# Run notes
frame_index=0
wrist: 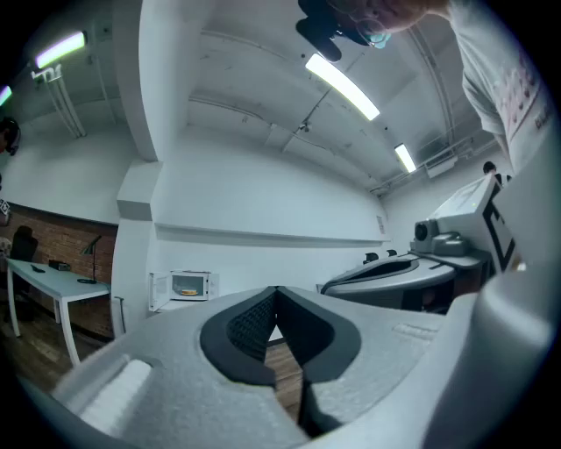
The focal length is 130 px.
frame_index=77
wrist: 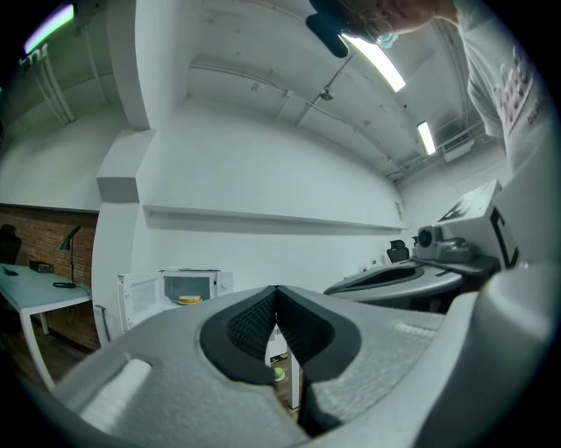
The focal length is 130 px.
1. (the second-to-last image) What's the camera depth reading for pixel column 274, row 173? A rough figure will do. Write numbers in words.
Two hundred four centimetres
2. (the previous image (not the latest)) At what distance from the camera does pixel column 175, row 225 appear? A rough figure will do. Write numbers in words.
One hundred nineteen centimetres
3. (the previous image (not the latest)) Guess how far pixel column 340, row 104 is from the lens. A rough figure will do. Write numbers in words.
One hundred sixty-four centimetres
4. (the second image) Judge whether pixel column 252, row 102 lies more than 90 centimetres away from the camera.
Yes
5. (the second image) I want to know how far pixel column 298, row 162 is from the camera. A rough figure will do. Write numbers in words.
One hundred sixty-one centimetres
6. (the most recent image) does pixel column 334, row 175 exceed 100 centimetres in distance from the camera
Yes
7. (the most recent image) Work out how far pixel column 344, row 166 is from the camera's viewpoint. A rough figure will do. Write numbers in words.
Two hundred twelve centimetres
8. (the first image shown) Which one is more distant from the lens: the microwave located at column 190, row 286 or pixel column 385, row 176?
Pixel column 385, row 176
